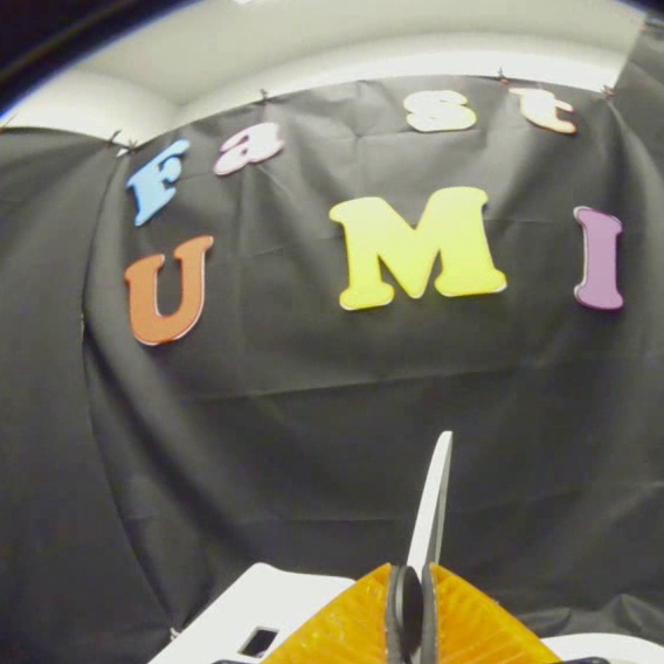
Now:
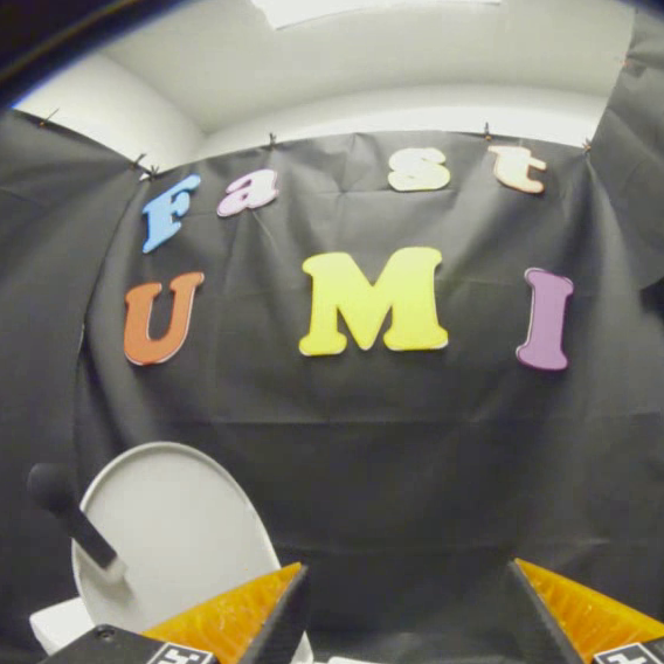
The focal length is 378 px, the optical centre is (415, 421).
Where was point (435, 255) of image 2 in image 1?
[479, 194]
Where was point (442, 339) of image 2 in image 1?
[499, 282]
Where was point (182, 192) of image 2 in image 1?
[170, 158]
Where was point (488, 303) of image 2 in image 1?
[540, 242]
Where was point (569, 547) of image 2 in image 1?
[637, 491]
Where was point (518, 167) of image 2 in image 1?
[545, 108]
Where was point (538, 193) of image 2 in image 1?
[571, 133]
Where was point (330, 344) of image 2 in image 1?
[375, 295]
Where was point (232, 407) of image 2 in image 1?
[268, 375]
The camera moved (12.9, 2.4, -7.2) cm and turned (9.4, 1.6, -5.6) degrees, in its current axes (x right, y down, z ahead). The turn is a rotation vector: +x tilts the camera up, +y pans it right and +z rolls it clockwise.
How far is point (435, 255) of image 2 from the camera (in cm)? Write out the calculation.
Same point in image 1: (479, 194)
Lens distortion: too large to triangulate
Depth ≈ 94.5 cm
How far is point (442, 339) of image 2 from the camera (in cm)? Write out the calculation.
Same point in image 1: (499, 282)
Lens distortion: too large to triangulate
Depth ≈ 95.3 cm
